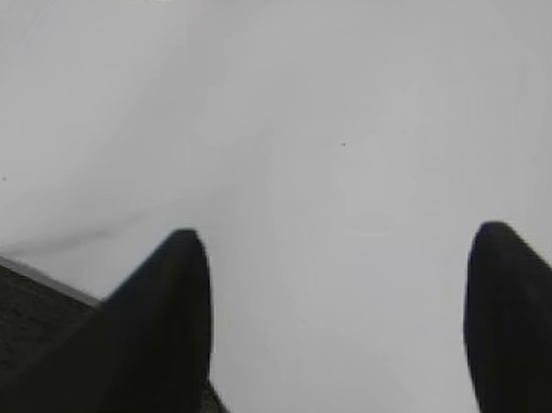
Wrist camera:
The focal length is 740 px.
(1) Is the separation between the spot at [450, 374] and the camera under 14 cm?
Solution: Nope.
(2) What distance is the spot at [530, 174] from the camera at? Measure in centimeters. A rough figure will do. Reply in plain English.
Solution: I'd estimate 37 cm.
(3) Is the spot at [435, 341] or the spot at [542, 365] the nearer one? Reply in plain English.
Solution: The spot at [542, 365] is the nearer one.
